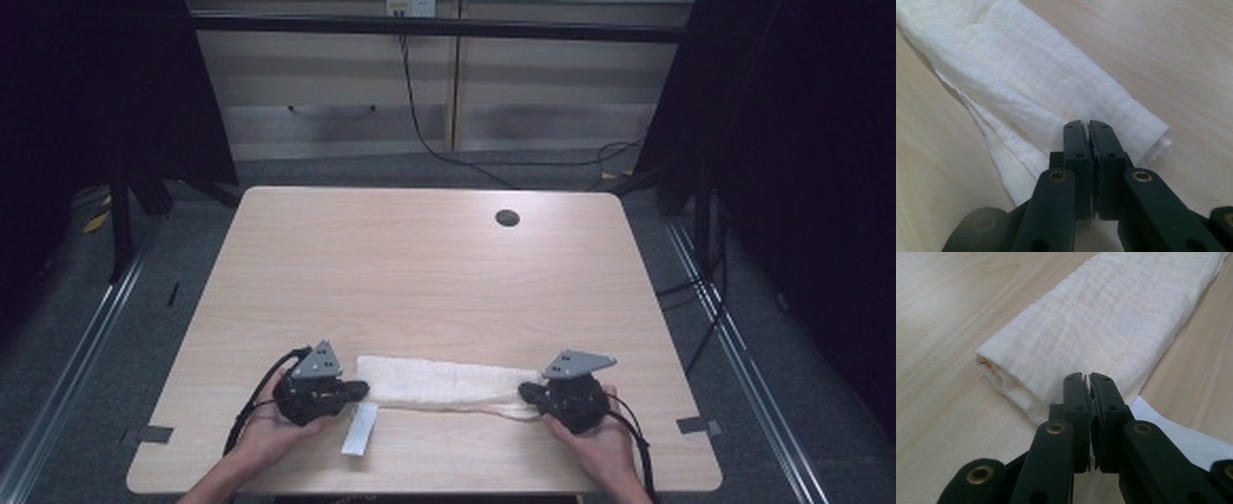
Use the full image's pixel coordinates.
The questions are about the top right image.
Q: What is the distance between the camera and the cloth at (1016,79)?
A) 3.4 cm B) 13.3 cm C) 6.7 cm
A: B
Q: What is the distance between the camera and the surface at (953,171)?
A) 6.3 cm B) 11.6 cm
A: B
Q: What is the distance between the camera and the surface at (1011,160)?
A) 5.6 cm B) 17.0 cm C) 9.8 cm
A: C
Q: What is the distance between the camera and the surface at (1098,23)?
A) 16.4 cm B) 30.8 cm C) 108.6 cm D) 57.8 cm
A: A
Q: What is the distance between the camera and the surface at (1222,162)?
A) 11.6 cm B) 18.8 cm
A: A
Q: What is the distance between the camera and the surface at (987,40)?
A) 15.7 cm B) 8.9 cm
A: A
